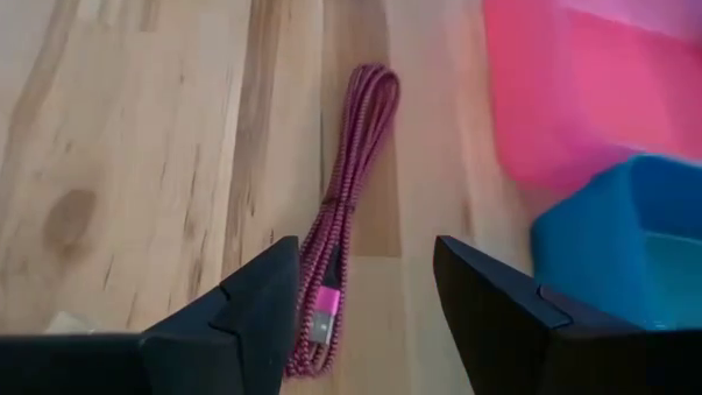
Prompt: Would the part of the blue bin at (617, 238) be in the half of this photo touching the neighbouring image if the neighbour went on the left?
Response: No

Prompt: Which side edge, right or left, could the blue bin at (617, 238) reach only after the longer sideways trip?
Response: Left

